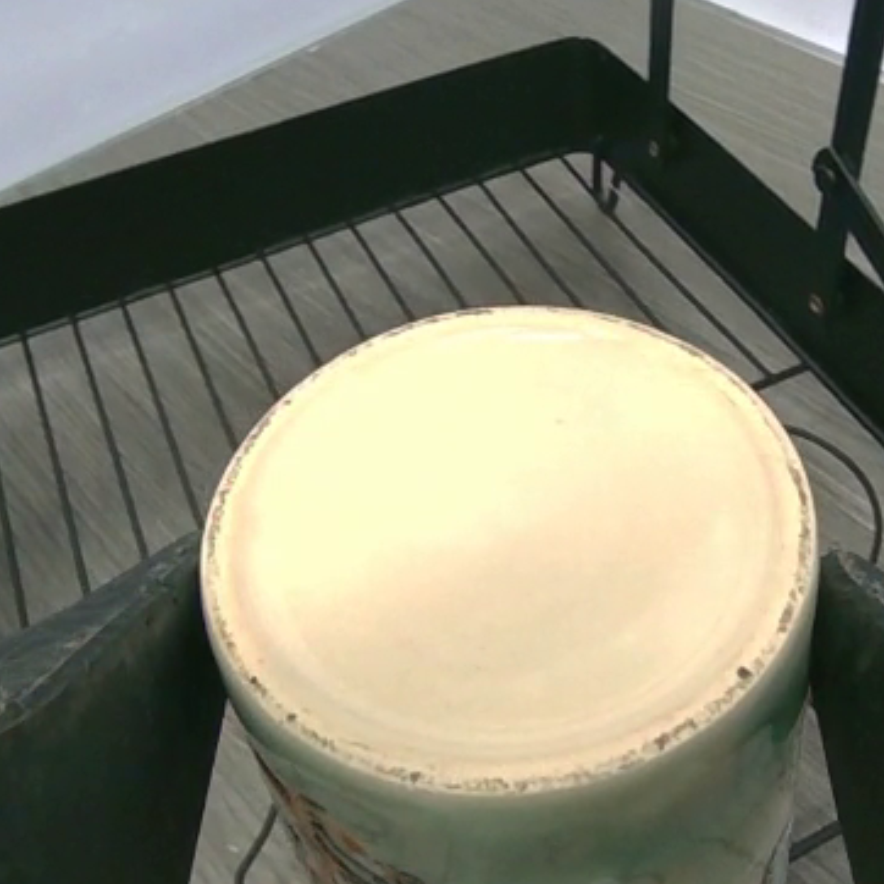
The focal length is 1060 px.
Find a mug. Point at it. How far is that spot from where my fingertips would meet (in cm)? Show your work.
Where the fingertips would meet: at (519, 573), depth ~ 14.9 cm
Mug: at (506, 540), depth ~ 12.0 cm
Ahead = object depth - fingertip depth = 12.0 - 14.9 = -2.9 cm
Right of the fingertips ~ -0.1 cm
Down from the fingertips ~ -0.7 cm
Distance = sqrt(ahead**2 + right**2 + down**2) = sqrt((-2.9)**2 + (-0.1)**2 + (-0.7)**2) = 3.0 cm
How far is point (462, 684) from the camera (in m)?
0.11
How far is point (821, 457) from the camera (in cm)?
31.4
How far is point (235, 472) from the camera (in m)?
0.13
